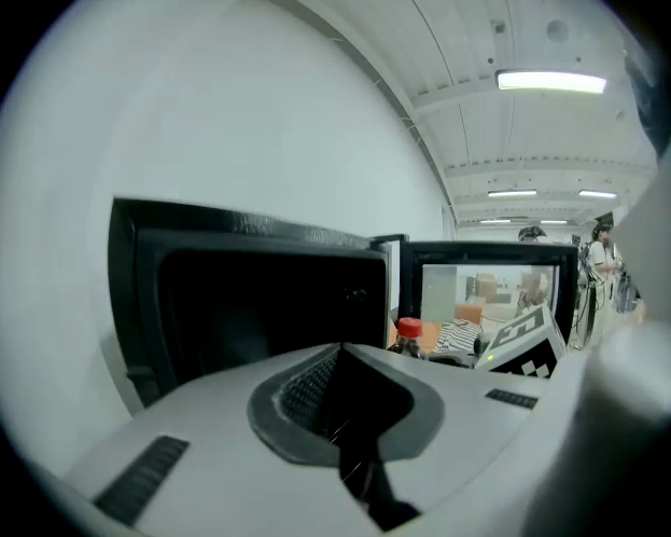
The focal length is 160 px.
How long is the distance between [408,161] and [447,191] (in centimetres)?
242.9

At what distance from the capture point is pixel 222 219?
0.105 meters

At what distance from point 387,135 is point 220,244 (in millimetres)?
1561

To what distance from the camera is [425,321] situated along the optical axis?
29.2cm

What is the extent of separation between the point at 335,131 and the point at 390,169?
2.024 feet

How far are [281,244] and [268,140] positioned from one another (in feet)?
1.755

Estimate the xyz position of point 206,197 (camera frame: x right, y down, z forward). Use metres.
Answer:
(-0.335, -0.182, 0.336)

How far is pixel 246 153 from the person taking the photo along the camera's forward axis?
39.5cm

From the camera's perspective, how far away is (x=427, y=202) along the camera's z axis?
1897mm

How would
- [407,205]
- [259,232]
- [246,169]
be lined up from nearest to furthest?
[259,232], [246,169], [407,205]

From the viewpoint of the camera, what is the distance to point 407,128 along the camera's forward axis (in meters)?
1.536

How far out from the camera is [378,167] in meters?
0.972

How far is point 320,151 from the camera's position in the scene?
0.611 meters

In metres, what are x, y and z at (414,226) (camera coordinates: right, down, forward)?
(0.778, -0.409, 1.488)

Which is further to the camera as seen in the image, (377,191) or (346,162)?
(377,191)

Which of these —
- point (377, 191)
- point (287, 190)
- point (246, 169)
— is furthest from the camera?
point (377, 191)

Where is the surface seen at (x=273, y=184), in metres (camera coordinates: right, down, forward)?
(-0.204, -0.272, 0.476)

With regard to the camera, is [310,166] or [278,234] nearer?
[278,234]

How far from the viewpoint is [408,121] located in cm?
145.2

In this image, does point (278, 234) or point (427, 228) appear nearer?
point (278, 234)

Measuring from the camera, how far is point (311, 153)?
0.579 metres

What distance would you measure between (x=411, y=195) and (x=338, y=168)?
109.1cm

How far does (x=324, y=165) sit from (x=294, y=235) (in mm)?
633
